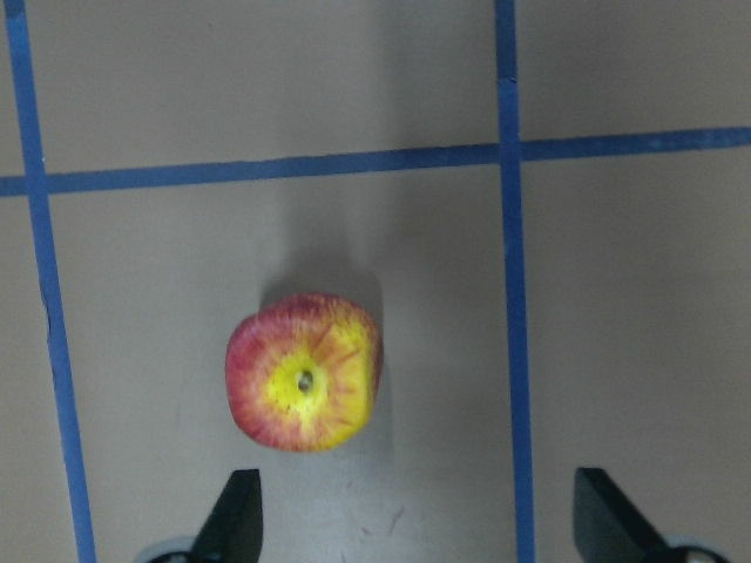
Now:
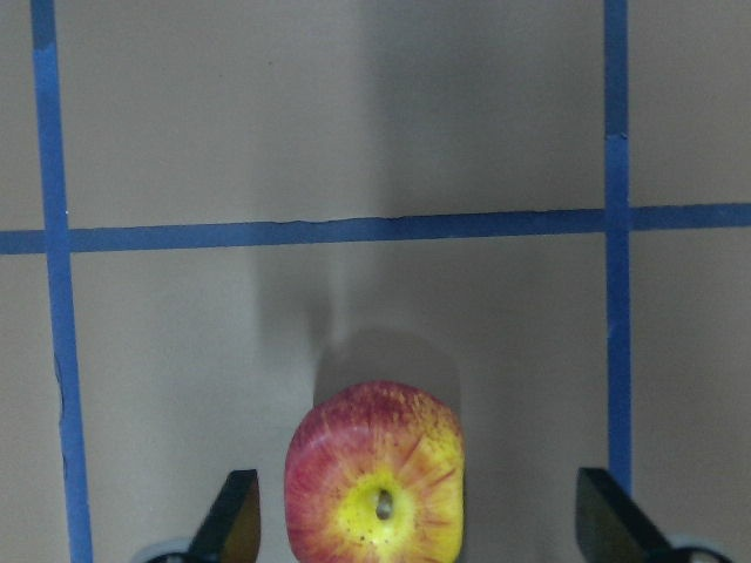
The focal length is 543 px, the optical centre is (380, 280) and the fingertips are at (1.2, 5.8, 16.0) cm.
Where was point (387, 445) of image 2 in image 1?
[303, 331]
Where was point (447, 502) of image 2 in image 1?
[352, 374]
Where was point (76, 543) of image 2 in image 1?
[67, 441]
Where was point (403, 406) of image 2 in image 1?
[320, 305]
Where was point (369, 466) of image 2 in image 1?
[290, 348]
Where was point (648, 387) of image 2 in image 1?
[539, 296]
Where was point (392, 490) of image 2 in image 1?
[312, 370]
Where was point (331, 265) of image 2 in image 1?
[269, 198]
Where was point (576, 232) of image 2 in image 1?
[475, 164]
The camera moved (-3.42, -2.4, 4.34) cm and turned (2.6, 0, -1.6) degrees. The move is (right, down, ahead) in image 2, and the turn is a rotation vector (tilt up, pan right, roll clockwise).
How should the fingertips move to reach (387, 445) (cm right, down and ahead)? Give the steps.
Same point in image 1: (303, 331)
Lens distortion: small
Without the rotation = (303, 331) rotated by (-2.6, 0, 1.6) degrees = (301, 354)
Disparity in y = 354 − 445 = -91 px
Pixels from centre = 354 − 280 = 74 px
Depth = (focal length × move down − pixels from centre × move ahead) / disparity = (543 × (-2.4) − 74 × 4.34) / (-91) = (-1303.2 − 321.16) / (-91) = -1624.36 / (-91) = 17.9 cm
Right of the camera = (x − centre x) × depth / focal length = (387 − 380) × 17.9 / 543 = 0.2 cm
Down from the camera = (y − centre y) × depth / focal length = (445 − 280) × 17.9 / 543 = 5.4 cm
From the fingertips = (right, down, depth) − fingertips = (0.2, 5.4, 17.9) − (1.2, 5.8, 16.0) = (-1.0, -0.4, 1.9) cm
Between the fingers? no
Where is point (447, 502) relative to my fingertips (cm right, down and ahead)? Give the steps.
Same point in image 1: (352, 374)
Lens distortion: small
Without the rotation = (352, 374) rotated by (-2.6, 0, 1.6) degrees = (349, 399)
Disparity in y = 399 − 502 = -103 px
Pixels from centre = 399 − 280 = 119 px
Depth = (focal length × move down − pixels from centre × move ahead) / disparity = (543 × (-2.4) − 119 × 4.34) / (-103) = (-1303.2 − 516.46) / (-103) = -1819.66 / (-103) = 17.7 cm
Right of the camera = (x − centre x) × depth / focal length = (447 − 380) × 17.7 / 543 = 2.2 cm
Down from the camera = (y − centre y) × depth / focal length = (502 − 280) × 17.7 / 543 = 7.2 cm
From the fingertips = (right, down, depth) − fingertips = (2.2, 7.2, 17.7) − (1.2, 5.8, 16.0) = (1.0, 1.4, 1.7) cm
Between the fingers? no
